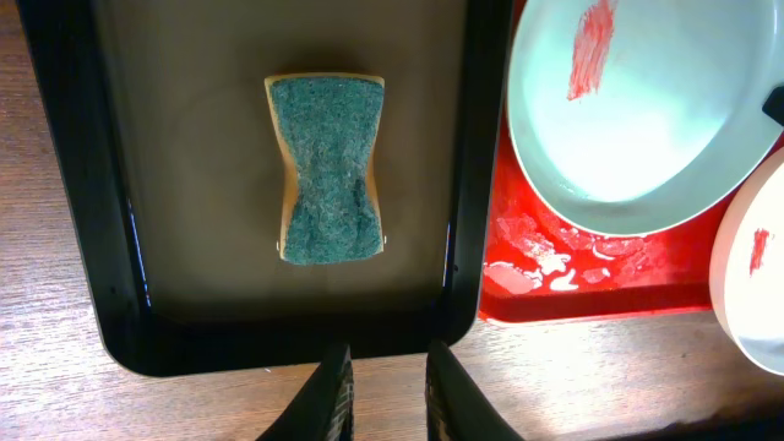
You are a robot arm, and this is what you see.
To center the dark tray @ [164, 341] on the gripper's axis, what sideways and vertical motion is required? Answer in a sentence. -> To line the gripper up with the dark tray @ [164, 341] in its own frame, it should move 12.4 centimeters left and 8.1 centimeters down.
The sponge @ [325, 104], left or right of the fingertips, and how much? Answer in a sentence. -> Taken left-right from the claw, the sponge is located 3.0 centimeters left.
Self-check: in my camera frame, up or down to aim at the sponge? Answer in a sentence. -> As shown by the wrist cam, the gripper reaches the sponge in aim by moving up.
